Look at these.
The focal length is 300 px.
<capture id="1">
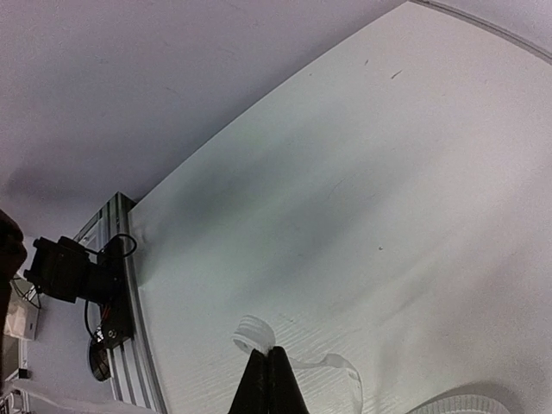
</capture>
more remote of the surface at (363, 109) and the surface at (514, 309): The surface at (363, 109)
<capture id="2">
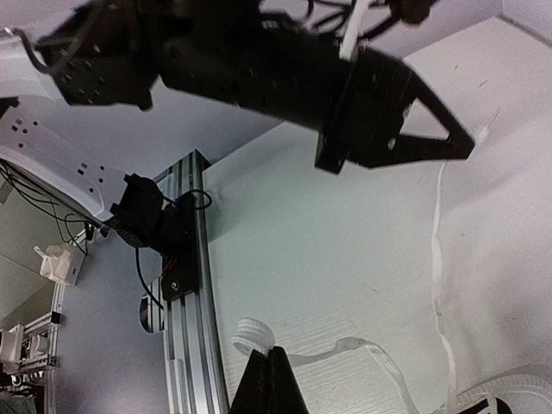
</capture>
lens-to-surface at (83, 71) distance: 14.7 centimetres
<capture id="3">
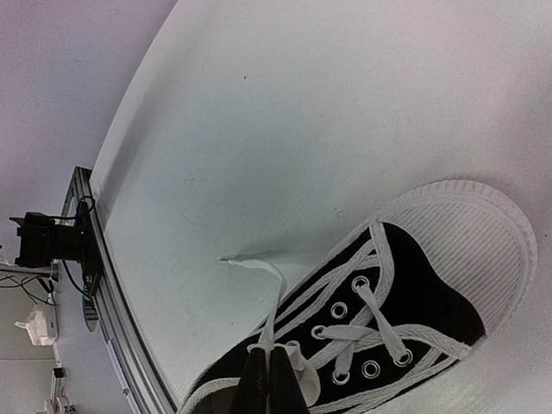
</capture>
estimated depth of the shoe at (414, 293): 11.7 centimetres
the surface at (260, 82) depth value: 26.5 centimetres
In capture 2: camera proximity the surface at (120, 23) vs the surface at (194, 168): The surface at (120, 23)
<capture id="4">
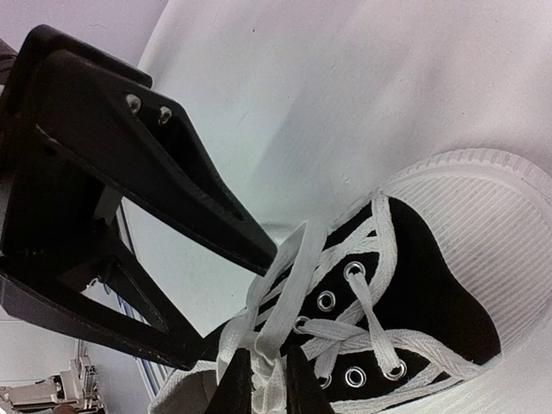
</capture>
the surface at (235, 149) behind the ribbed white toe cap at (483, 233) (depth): 16.4 centimetres
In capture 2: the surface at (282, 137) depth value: 51.4 centimetres
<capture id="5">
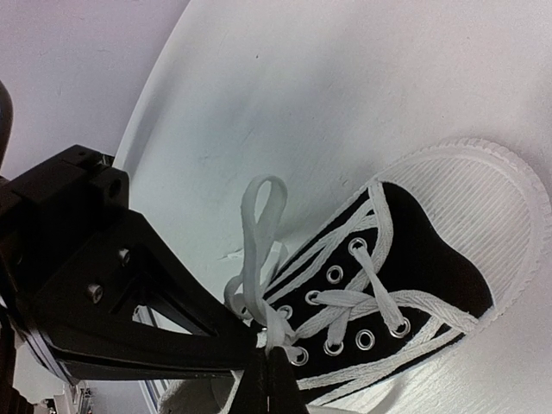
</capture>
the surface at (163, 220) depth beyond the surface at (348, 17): 16.3 centimetres
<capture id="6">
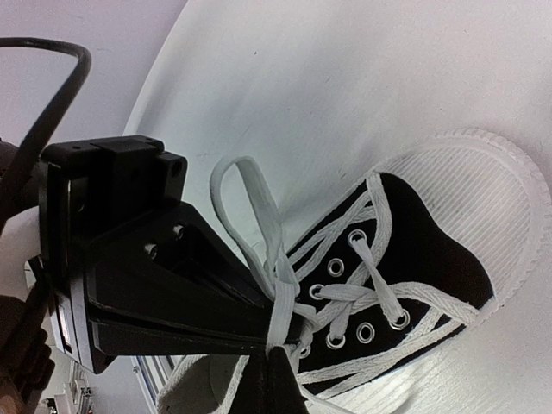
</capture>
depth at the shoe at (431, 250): 10.3 centimetres
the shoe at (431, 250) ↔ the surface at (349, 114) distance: 11.7 centimetres
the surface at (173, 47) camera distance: 45.7 centimetres
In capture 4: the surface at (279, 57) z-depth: 21.2 centimetres
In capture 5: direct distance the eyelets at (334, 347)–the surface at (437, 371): 6.9 centimetres
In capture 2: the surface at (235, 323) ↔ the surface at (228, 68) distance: 31.8 centimetres
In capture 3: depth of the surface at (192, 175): 30.8 centimetres
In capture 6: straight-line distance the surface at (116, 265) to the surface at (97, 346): 4.2 centimetres
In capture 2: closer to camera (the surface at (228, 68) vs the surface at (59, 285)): The surface at (228, 68)
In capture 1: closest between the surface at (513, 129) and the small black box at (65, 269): The surface at (513, 129)
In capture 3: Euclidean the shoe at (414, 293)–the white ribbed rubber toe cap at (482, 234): 4.0 centimetres
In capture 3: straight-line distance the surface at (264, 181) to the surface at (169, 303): 17.6 centimetres
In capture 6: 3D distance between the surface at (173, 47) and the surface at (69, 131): 29.2 centimetres
